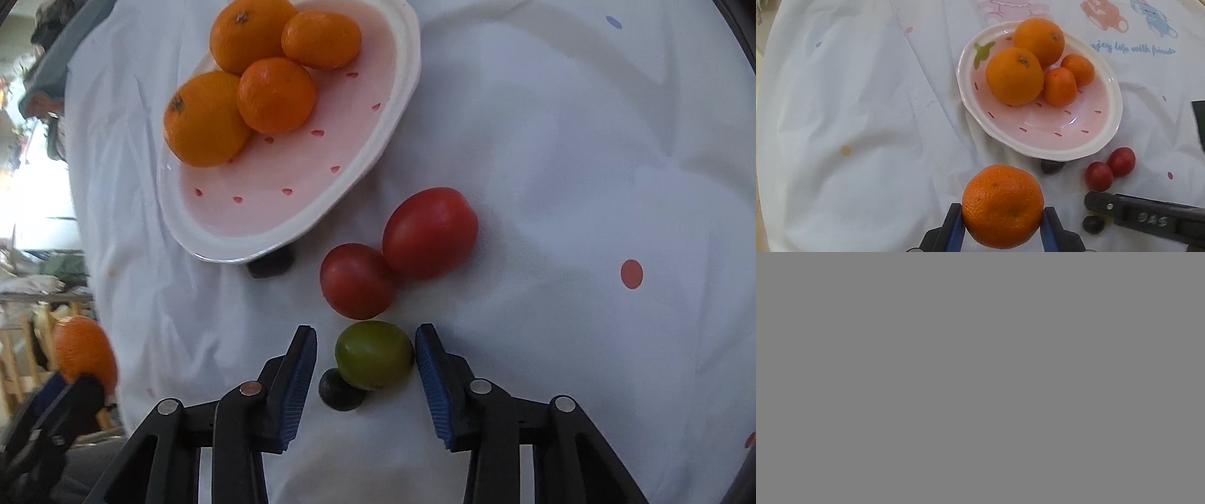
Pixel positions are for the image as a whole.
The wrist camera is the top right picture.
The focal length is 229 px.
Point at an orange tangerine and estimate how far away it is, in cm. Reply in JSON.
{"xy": [1003, 206], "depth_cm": 10.2}
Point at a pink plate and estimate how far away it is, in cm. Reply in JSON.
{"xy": [1075, 136], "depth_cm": 24.4}
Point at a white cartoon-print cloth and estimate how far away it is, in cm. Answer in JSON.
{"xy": [871, 102], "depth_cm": 19.7}
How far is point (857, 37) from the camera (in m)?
0.22
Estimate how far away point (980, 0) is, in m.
0.28
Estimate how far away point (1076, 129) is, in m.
0.25
